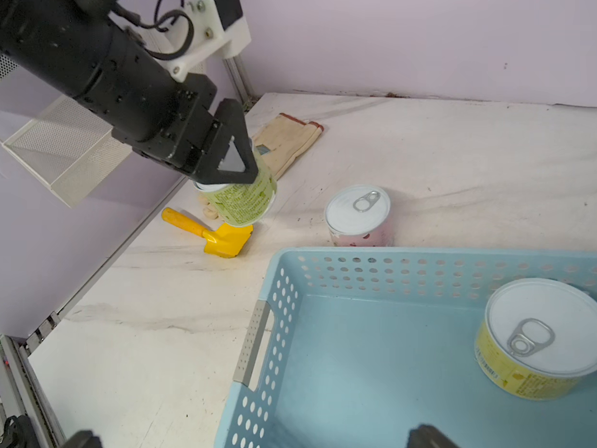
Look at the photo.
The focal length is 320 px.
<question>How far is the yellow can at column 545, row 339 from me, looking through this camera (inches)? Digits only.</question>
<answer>9.5</answer>
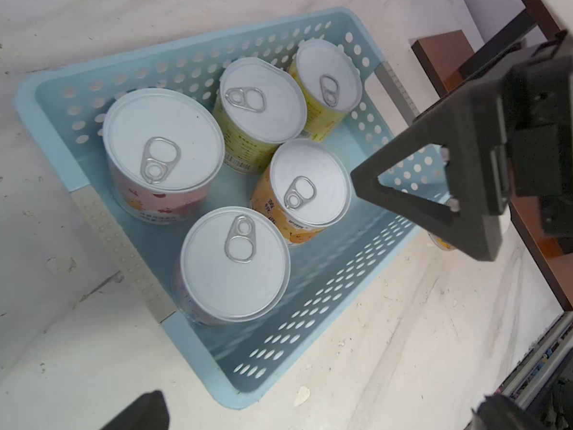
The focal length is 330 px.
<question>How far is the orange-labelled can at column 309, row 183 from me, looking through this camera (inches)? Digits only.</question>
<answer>10.8</answer>
